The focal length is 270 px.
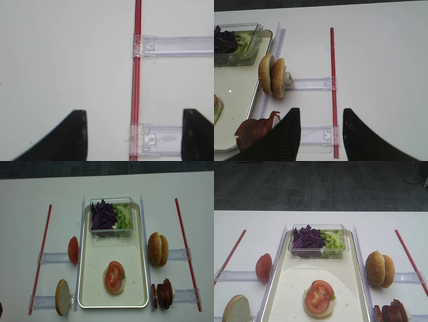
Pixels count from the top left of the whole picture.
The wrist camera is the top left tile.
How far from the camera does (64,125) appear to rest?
10.2 centimetres

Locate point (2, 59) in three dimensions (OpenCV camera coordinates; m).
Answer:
(-0.156, -0.033, 0.434)

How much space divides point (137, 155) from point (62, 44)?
0.206 meters

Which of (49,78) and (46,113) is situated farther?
(49,78)

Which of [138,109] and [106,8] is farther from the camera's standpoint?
[106,8]

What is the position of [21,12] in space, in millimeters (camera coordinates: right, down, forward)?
(-145, -116, 482)

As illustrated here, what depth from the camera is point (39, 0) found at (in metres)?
0.492

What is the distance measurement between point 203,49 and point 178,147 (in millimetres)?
149

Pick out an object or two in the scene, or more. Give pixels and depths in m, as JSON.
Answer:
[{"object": "counter", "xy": [47, 28], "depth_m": 0.454}]

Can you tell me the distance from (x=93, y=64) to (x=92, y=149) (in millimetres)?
124

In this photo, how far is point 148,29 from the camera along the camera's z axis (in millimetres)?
421

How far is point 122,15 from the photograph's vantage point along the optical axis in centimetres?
44.4

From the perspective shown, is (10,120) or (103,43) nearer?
(10,120)

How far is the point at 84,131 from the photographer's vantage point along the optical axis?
0.116m

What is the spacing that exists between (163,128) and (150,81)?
70 mm

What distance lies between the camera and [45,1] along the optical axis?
1.601 feet

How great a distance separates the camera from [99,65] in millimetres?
400

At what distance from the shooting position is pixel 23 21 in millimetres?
470
